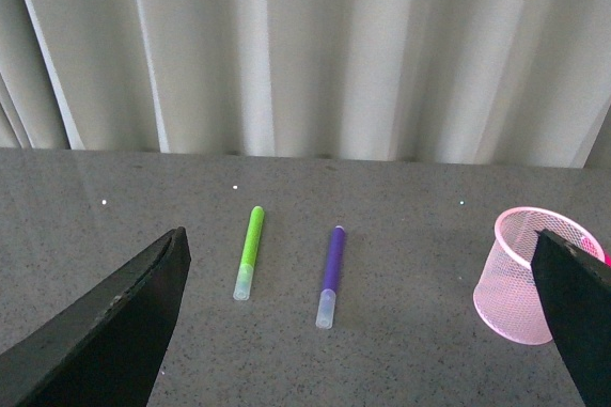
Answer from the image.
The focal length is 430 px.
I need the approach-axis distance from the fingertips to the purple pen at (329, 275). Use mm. Depth-wise, along the approach, the purple pen at (329, 275) lies in front of the fingers by 250 mm.
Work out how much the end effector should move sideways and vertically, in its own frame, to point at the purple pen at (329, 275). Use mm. The in-plane displacement from the gripper axis to the purple pen at (329, 275) amounts to 4 mm right and 264 mm down.
